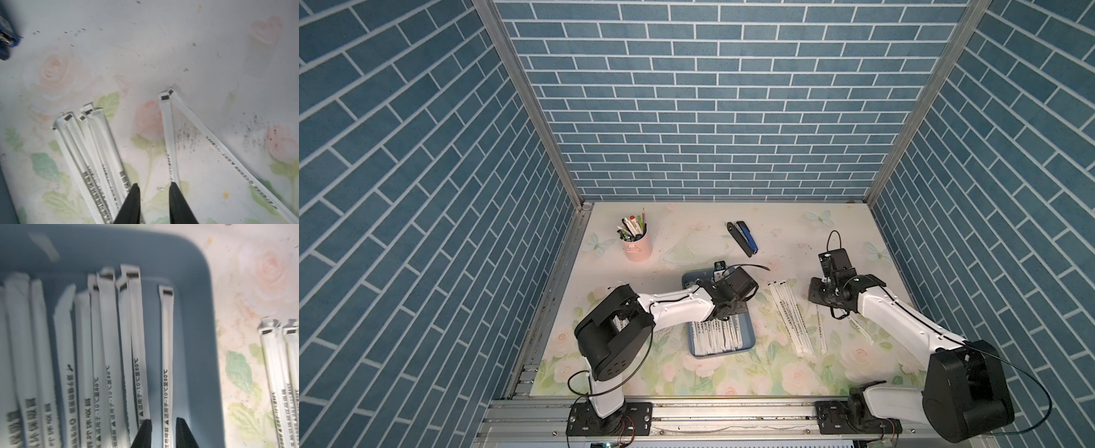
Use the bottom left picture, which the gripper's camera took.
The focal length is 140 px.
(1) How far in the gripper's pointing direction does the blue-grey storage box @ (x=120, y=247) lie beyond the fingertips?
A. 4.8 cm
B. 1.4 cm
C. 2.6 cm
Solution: A. 4.8 cm
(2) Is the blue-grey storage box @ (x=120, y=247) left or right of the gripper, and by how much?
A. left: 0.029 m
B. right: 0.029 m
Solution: A. left: 0.029 m
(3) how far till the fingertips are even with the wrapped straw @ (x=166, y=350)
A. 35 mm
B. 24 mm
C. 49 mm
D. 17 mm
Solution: C. 49 mm
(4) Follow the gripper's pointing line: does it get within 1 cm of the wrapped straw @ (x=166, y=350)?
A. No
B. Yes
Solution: A. No
